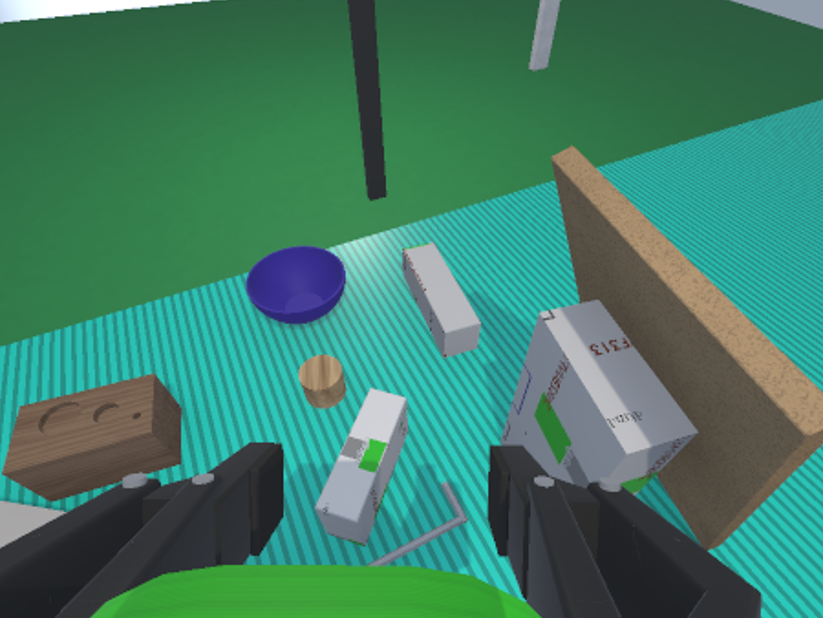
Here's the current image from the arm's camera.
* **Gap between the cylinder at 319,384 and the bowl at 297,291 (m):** 0.04 metres
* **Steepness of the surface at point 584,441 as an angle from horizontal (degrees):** 90 degrees
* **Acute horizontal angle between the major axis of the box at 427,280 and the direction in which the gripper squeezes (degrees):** 69 degrees
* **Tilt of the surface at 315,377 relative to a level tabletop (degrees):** 1 degree
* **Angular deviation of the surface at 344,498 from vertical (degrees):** 90 degrees
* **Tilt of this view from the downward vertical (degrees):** 43 degrees
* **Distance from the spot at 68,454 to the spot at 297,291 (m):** 0.23 metres
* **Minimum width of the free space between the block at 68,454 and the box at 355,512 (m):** 0.13 metres
